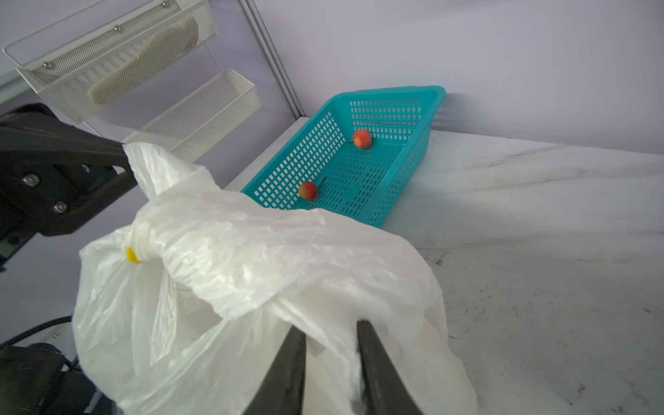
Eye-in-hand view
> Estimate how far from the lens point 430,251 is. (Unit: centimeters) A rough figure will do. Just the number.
33
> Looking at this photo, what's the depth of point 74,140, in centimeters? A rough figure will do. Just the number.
14
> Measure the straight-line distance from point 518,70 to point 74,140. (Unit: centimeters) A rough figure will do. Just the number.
52
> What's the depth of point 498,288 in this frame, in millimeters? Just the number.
275
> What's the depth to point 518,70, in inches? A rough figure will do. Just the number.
14
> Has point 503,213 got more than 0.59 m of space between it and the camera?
No.
